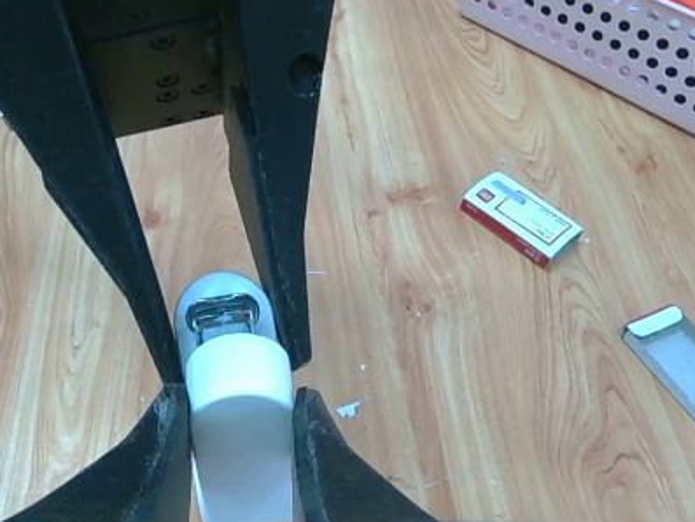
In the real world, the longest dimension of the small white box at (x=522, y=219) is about 68 mm.
